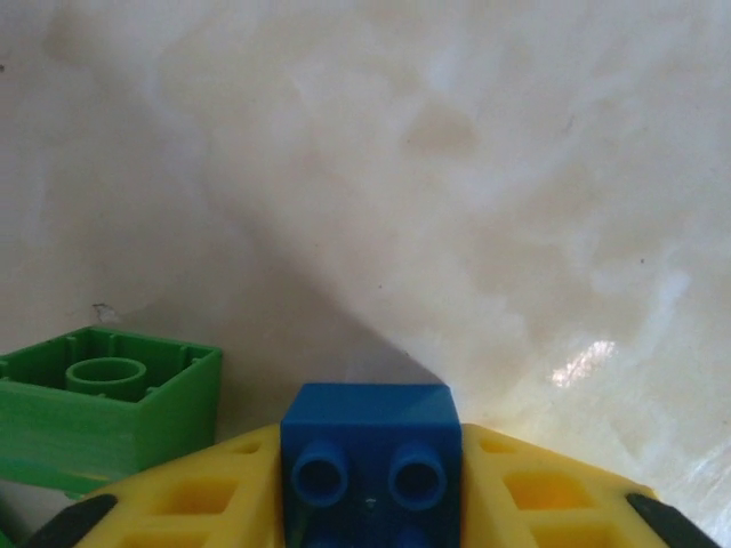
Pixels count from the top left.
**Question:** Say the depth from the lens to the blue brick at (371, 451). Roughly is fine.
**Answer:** 76 millimeters

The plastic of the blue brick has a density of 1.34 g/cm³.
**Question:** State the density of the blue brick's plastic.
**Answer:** 1.34 g/cm³

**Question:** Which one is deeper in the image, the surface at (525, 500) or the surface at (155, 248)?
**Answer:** the surface at (155, 248)

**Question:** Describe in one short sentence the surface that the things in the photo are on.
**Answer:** It is a shiny, pale cream surface with a mottled, marble-like pattern.

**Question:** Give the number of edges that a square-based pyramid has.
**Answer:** 8 edges

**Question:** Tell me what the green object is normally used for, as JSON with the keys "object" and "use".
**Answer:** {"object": "green toy brick", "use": "building things by snapping it together with other bricks"}

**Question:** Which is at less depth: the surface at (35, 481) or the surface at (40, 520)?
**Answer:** the surface at (35, 481)

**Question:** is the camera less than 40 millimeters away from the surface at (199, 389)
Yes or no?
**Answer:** no

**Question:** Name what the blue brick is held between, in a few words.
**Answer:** the yellow gripper fingers

